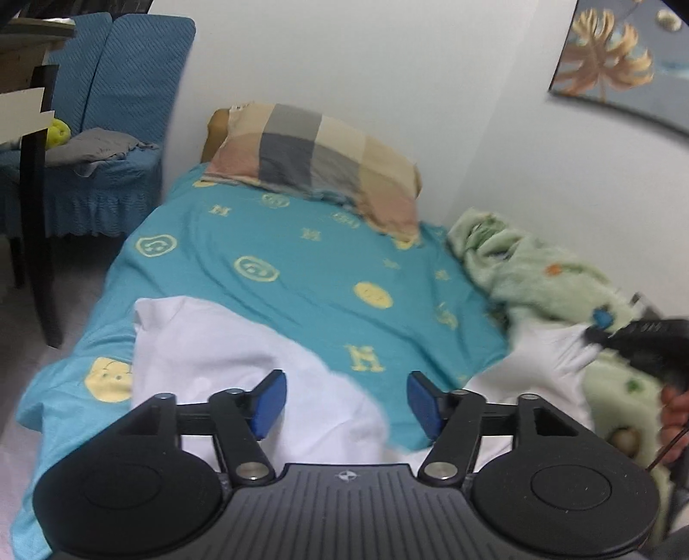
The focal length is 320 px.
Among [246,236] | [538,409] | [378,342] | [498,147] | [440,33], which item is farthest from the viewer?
[498,147]

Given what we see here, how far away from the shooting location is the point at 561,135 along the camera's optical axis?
0.877m

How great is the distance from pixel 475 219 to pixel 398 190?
10.84 inches

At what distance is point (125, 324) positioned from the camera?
31.2 centimetres

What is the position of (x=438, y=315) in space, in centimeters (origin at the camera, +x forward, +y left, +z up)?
(64.1, -18.4, -2.5)

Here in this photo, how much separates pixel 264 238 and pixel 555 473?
612mm

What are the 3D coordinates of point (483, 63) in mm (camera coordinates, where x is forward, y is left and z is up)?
(1039, -598, 1057)

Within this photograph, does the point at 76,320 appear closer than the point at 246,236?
No

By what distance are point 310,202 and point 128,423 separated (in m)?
0.873

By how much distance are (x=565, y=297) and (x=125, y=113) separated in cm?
141.9

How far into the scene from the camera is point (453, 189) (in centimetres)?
139.8

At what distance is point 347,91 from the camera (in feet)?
3.428

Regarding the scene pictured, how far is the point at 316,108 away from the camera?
1.059 metres

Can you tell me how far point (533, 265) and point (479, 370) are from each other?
0.282 m

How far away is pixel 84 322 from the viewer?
70.8cm

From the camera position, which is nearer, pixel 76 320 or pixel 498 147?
pixel 76 320

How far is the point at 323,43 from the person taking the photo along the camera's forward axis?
0.909 metres

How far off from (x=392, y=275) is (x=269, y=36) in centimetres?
99.9

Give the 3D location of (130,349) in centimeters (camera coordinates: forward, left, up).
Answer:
(28.4, 22.9, -4.9)

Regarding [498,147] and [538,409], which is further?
[498,147]

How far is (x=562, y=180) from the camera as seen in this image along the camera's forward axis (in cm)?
89.0

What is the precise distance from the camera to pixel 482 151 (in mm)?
1283

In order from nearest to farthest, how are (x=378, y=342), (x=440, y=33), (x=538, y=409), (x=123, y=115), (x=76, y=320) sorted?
(x=538, y=409) < (x=378, y=342) < (x=76, y=320) < (x=123, y=115) < (x=440, y=33)
